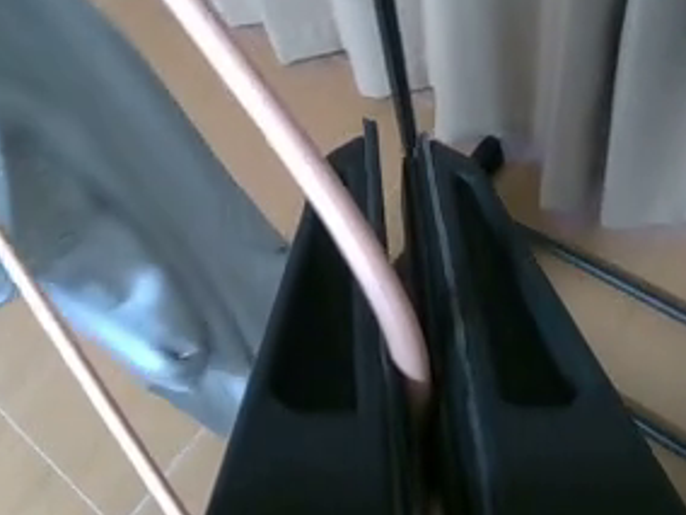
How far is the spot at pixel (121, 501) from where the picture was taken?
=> Estimated at 1.145 m.
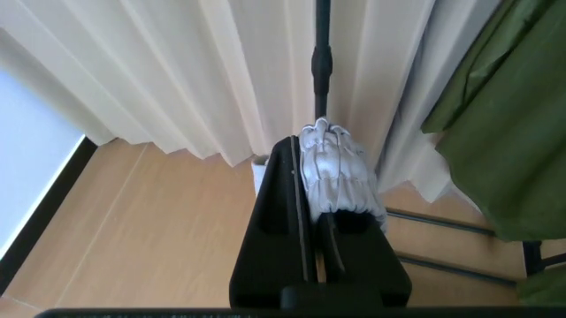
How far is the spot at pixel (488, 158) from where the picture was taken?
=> Estimated at 0.644 m.
